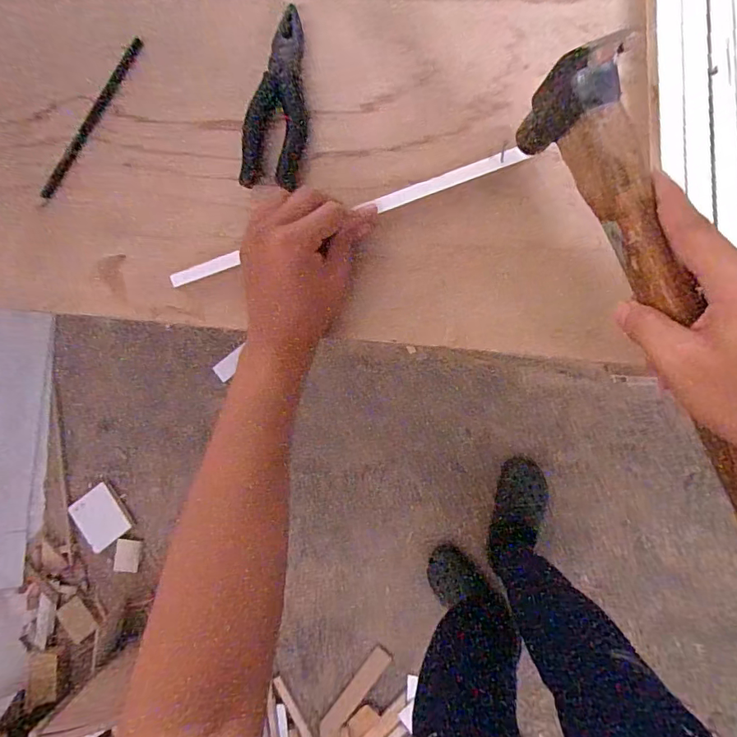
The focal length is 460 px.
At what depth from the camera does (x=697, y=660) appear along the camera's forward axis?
39.11 inches

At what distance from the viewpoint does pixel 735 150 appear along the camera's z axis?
327mm

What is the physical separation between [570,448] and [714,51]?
0.842 m

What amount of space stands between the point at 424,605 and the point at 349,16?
1.086 m

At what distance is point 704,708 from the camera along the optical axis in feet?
3.199

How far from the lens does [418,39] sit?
1.212 feet

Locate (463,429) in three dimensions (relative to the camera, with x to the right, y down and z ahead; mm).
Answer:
(219, 142, 1074)

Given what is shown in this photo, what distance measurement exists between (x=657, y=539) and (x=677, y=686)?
0.304 m

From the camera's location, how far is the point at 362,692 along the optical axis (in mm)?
1070

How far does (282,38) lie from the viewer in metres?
0.376

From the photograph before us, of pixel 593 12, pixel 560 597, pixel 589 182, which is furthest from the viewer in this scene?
pixel 560 597

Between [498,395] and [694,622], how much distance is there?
639mm

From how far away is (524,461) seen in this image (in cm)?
105.4

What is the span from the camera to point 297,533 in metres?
1.096

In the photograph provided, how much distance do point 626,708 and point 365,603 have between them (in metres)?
0.629

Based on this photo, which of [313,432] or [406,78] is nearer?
[406,78]

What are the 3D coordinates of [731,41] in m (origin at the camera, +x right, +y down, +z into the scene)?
(0.258, -0.232, 0.330)

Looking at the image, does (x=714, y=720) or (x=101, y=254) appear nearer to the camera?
(x=101, y=254)

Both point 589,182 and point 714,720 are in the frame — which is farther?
point 714,720

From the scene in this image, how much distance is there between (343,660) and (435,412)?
0.615 meters

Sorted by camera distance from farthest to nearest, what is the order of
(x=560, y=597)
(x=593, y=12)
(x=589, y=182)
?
(x=560, y=597)
(x=593, y=12)
(x=589, y=182)

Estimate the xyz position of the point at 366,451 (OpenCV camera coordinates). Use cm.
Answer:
(-0.5, 19.9, 111.8)

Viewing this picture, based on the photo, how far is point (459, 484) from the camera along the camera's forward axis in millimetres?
1070
